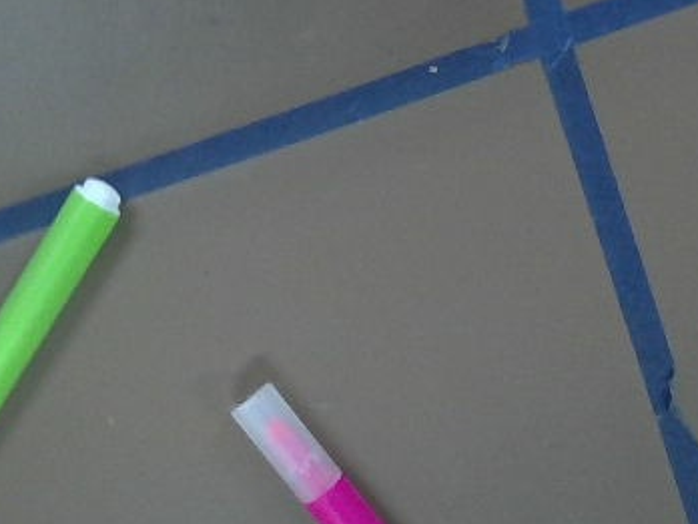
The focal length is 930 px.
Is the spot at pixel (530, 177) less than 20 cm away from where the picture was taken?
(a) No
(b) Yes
a
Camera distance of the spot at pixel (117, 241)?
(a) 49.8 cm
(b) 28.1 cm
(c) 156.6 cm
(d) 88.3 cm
b
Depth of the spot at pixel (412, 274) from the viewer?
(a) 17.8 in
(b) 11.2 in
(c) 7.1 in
b
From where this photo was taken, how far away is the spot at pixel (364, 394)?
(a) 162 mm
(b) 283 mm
b
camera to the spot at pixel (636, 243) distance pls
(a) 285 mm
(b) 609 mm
a
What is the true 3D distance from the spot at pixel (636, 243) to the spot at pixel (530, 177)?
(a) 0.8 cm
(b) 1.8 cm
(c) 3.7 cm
c
